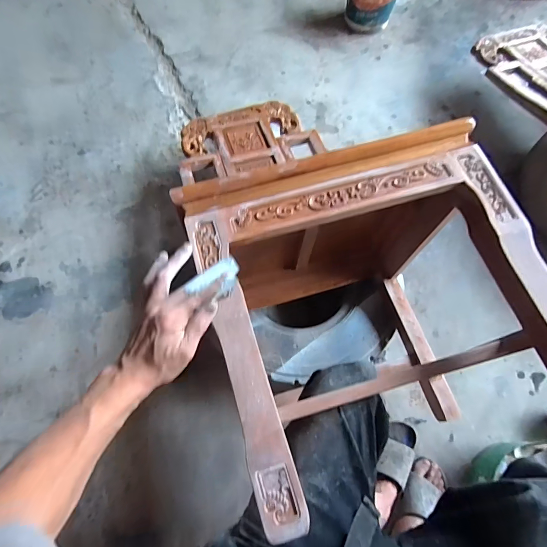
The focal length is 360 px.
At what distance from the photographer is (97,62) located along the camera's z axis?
4.422ft

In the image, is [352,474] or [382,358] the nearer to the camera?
[352,474]

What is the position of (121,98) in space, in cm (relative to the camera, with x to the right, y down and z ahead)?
(-54.7, -62.0, 128.8)

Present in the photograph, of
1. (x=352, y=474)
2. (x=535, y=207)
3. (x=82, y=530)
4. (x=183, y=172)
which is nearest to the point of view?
(x=352, y=474)

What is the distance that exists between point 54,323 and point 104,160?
0.556 metres

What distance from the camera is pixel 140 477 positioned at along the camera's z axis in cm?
84.4

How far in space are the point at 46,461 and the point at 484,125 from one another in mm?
1571

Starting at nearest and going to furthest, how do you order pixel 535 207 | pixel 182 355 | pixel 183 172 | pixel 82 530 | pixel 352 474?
1. pixel 182 355
2. pixel 352 474
3. pixel 82 530
4. pixel 183 172
5. pixel 535 207

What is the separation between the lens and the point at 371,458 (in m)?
0.504

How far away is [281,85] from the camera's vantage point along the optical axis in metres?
1.338

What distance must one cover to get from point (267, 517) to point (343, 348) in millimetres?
519

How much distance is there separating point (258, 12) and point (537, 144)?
3.597ft

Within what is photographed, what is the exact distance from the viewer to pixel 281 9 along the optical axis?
4.838ft

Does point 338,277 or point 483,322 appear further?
point 483,322

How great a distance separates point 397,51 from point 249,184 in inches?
50.82

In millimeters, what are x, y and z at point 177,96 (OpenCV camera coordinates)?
(-350, -630, 1305)

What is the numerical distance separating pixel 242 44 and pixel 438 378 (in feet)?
4.349

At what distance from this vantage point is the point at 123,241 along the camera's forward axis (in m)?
1.074

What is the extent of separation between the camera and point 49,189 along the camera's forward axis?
1141 mm

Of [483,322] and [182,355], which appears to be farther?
[483,322]

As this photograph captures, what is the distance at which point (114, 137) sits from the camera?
4.013 ft

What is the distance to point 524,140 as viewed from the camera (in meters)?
1.208

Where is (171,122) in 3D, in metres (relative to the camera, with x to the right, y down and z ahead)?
(-0.356, -0.519, 1.256)
